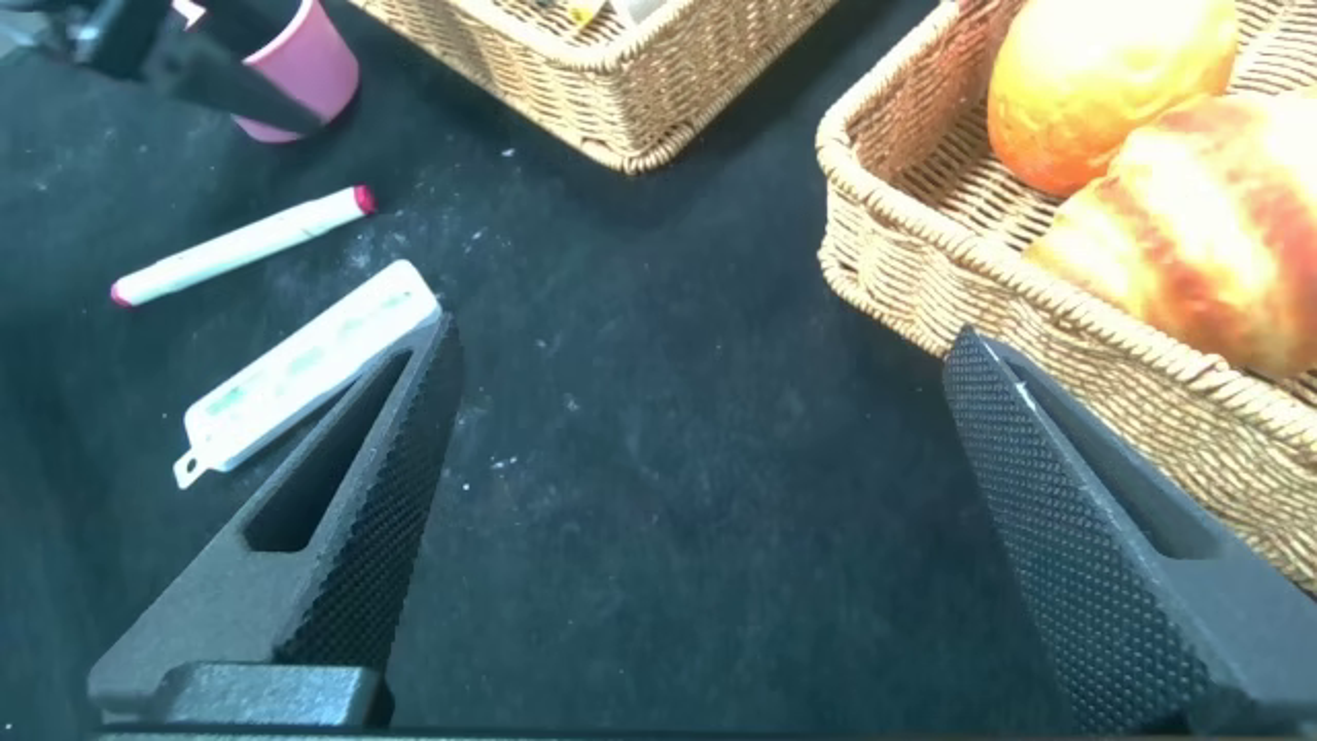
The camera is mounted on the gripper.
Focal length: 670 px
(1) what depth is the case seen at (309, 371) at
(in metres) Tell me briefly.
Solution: Maybe 0.305m.
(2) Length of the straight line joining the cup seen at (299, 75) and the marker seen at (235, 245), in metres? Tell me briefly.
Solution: Around 0.105m, point to point.
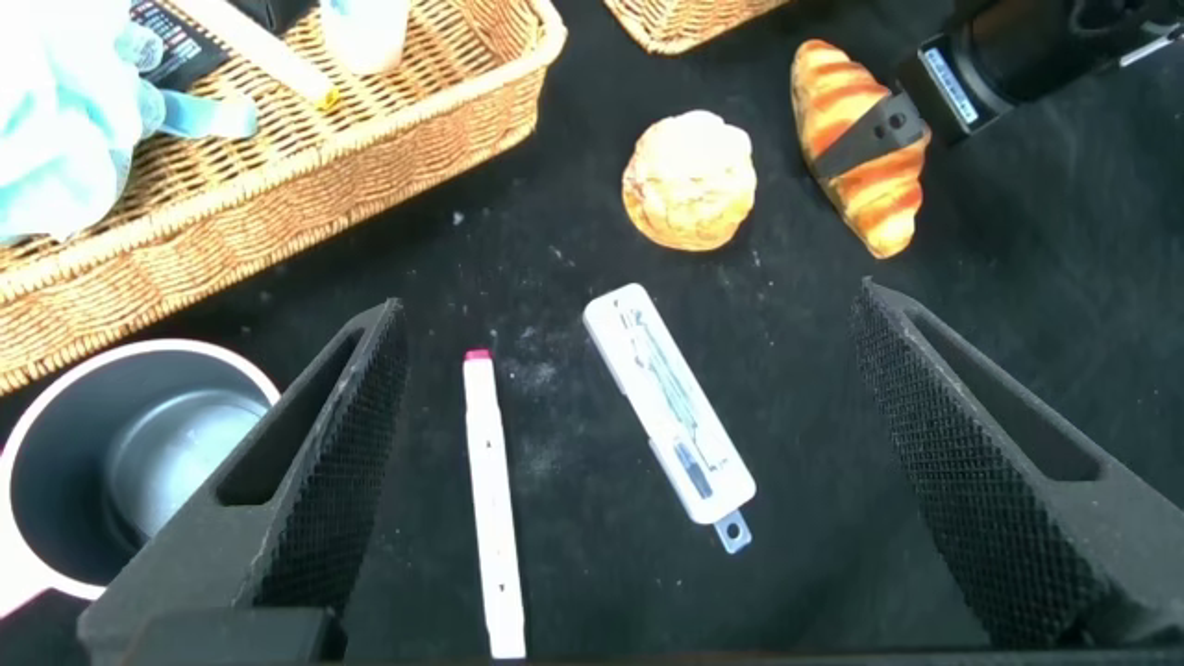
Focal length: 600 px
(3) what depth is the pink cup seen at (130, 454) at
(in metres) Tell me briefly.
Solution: Maybe 0.245m.
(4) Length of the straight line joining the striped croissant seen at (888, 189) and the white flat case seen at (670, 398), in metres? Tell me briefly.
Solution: Around 0.200m, point to point.
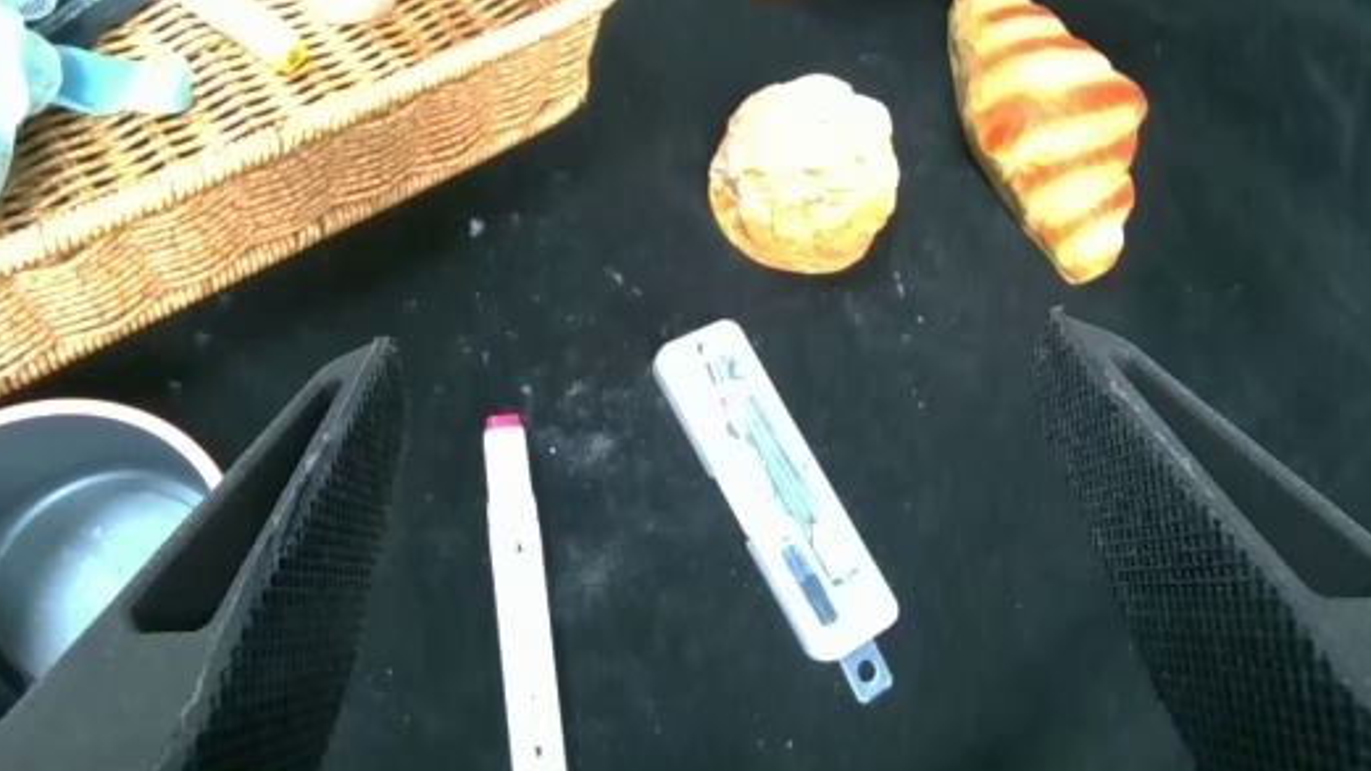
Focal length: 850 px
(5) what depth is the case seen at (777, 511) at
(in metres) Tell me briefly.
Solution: Maybe 0.302m.
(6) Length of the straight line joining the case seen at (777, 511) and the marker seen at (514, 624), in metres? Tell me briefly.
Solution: Around 0.099m, point to point.
